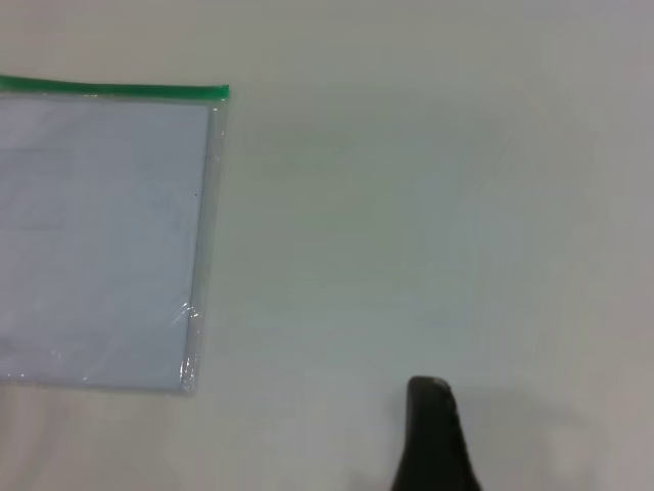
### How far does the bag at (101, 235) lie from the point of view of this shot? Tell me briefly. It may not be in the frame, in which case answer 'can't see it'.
46.8 centimetres or so.

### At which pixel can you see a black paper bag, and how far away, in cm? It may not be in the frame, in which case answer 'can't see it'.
can't see it

